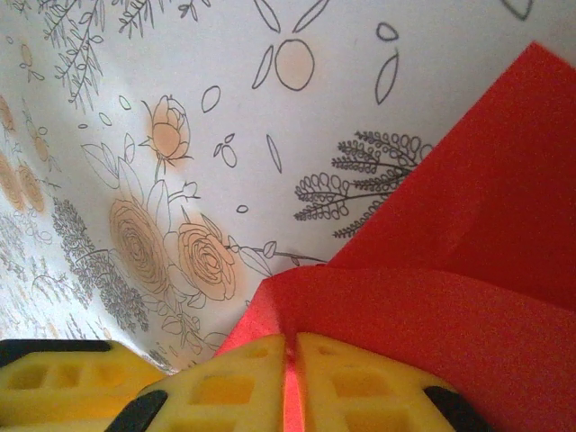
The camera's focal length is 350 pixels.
Question: In the wrist camera image, what side-to-side and up-down translation aligns the tool tip with the red paper near [453, 285]?
Answer: Move 2.6 centimetres to the right and 3.6 centimetres up to align with the red paper near [453, 285].

Question: Checking: how far is the red paper near [453, 285] from my camera right now?
Answer: 5.9 centimetres from the camera.

